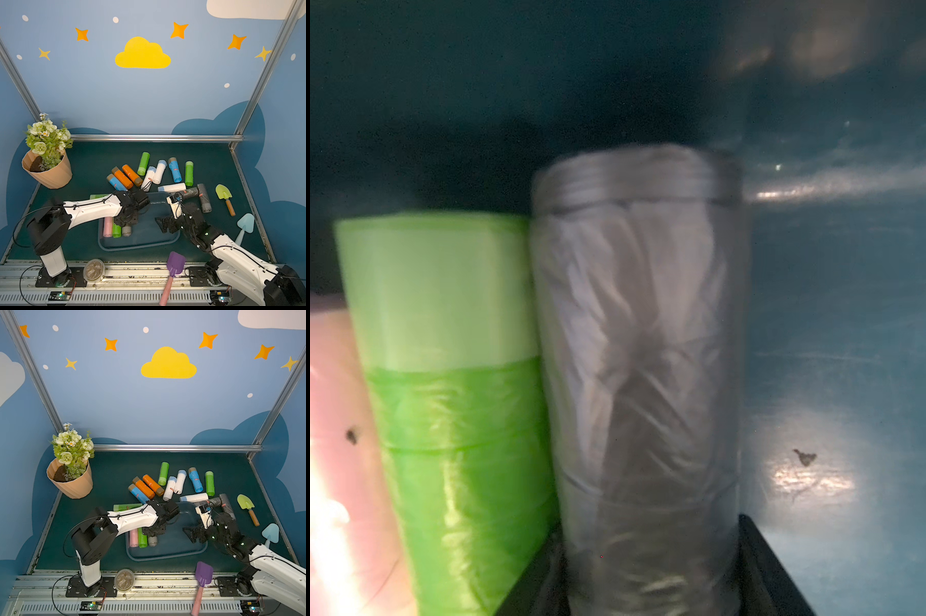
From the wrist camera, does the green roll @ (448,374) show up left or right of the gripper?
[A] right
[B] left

[B]

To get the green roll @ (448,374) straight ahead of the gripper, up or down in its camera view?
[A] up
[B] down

[A]

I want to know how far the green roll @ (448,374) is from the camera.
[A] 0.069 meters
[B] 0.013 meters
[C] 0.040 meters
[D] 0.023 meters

[A]

